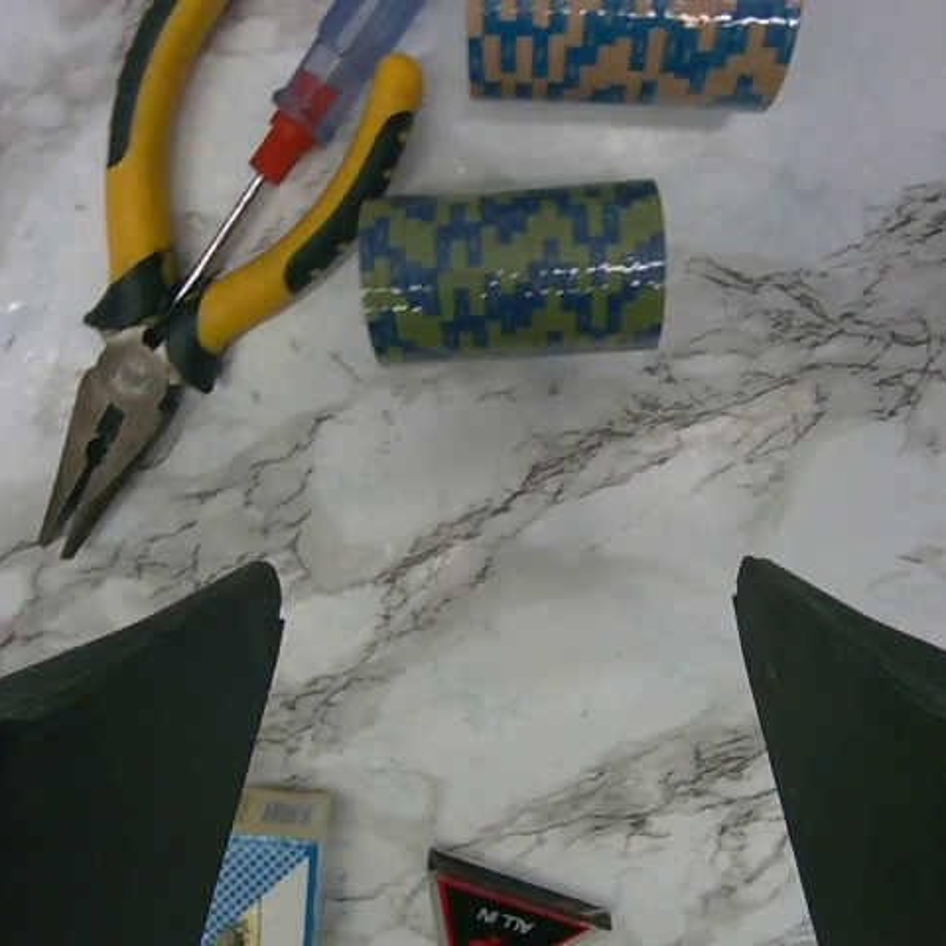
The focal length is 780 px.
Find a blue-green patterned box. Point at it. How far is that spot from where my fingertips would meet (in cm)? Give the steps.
Where the fingertips would meet: at (507, 580), depth ≈ 14.9 cm
Blue-green patterned box: at (513, 267), depth ≈ 16.5 cm
Ahead = object depth - fingertip depth = 16.5 - 14.9 = 1.6 cm
Right of the fingertips ≈ 0.1 cm
Down from the fingertips ≈ -6.5 cm
Distance = √(ahead² + right² + down²) = √(1.6² + 0.1² + (-6.5)²) = 6.7 cm
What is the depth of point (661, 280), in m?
0.167
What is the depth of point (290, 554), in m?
0.226
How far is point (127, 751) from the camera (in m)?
0.093
